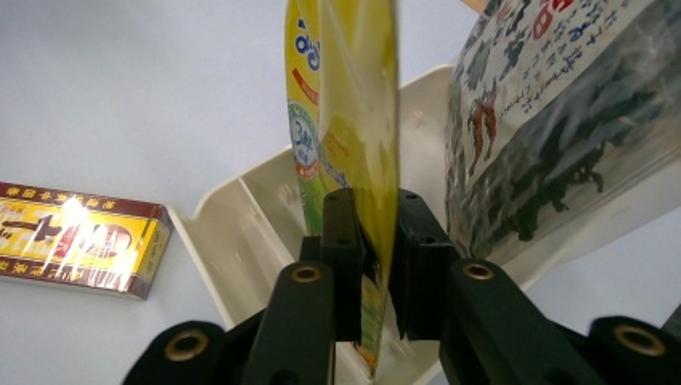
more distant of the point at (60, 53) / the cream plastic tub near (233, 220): The point at (60, 53).
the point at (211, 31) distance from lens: 13.5 inches.
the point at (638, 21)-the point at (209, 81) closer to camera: The point at (638, 21).
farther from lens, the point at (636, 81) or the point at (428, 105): The point at (428, 105).
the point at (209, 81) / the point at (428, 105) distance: 7.6 inches.
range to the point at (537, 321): 2.2 inches.
